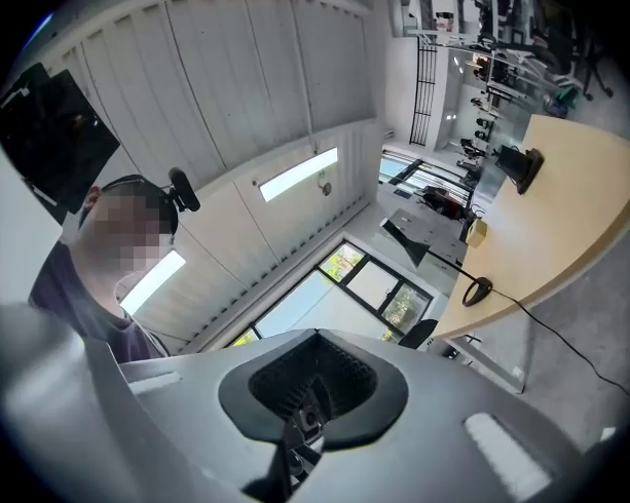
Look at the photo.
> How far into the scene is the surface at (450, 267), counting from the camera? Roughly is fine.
1.93 m.
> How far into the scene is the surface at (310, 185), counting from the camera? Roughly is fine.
2.33 m.
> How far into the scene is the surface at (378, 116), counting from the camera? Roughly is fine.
2.12 m.
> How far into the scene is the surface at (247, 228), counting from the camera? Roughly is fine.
1.95 m.
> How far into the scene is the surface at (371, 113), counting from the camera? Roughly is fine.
2.14 m.
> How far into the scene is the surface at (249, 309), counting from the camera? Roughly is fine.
2.50 m.
